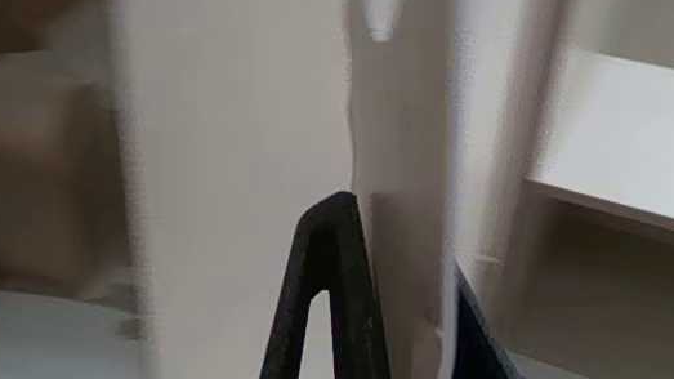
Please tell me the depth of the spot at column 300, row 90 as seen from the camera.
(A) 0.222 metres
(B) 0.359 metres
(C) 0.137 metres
(B) 0.359 metres

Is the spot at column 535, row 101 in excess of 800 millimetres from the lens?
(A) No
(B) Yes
(B) Yes

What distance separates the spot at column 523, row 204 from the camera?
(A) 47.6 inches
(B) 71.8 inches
(A) 47.6 inches

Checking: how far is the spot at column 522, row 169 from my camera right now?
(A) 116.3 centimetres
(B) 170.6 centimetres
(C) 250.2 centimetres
(A) 116.3 centimetres

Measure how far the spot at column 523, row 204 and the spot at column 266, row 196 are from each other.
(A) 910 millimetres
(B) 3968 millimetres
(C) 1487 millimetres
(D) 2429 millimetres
(A) 910 millimetres

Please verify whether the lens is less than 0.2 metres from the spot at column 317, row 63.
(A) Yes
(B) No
(B) No

